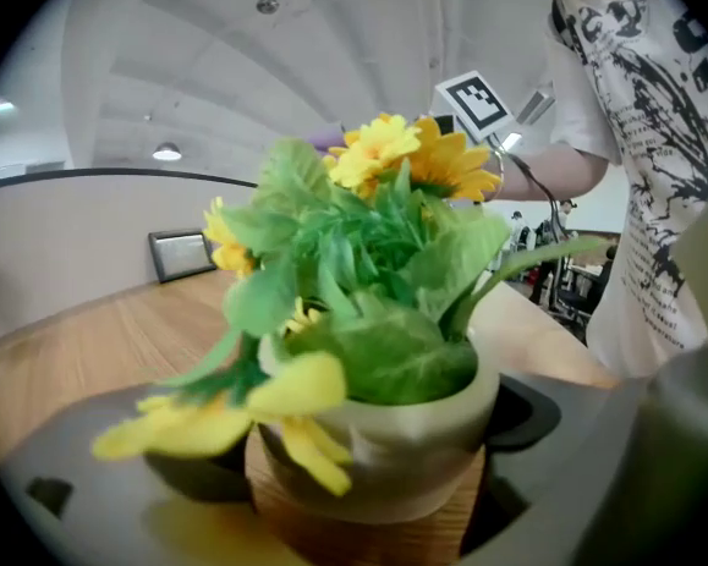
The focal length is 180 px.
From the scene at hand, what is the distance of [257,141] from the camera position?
3927 millimetres

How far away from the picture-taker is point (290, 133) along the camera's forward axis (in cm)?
391.4

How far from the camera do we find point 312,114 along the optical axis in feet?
10.647

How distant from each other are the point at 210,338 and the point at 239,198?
0.486 meters

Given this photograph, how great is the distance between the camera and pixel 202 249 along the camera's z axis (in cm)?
39.1

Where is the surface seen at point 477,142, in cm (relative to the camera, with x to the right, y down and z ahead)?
(11.0, -12.7, 11.9)

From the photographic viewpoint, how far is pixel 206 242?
40.0cm

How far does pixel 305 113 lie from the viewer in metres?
3.179

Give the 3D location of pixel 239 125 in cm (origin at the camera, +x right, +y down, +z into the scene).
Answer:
(-276.3, -367.2, 309.4)

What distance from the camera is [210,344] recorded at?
0.522ft

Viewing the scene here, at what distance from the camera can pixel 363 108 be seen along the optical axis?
10.021 ft

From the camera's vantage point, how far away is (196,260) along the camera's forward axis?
0.374 metres

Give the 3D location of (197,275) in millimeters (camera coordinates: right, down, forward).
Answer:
(-373, -15, 366)
